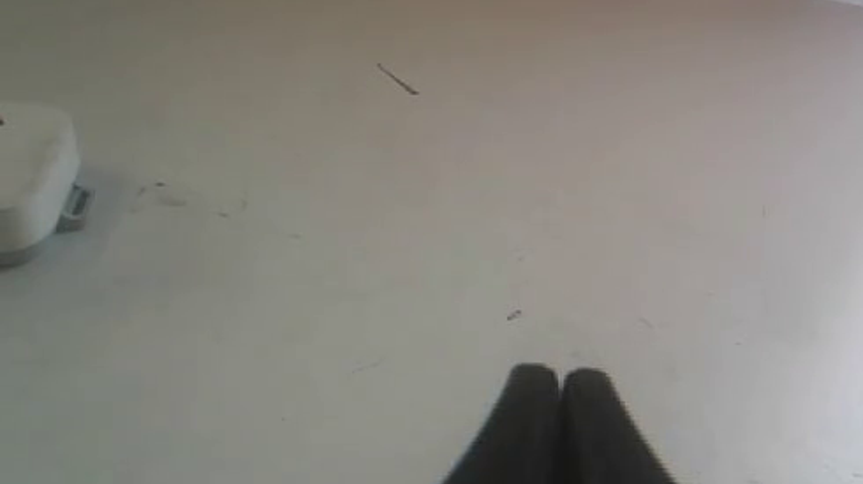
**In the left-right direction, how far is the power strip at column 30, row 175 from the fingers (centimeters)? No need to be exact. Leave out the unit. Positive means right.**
-19

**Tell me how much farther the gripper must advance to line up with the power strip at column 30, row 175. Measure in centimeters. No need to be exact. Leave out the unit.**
20

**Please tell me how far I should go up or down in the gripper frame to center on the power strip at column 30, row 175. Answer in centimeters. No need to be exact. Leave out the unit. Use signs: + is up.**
-3

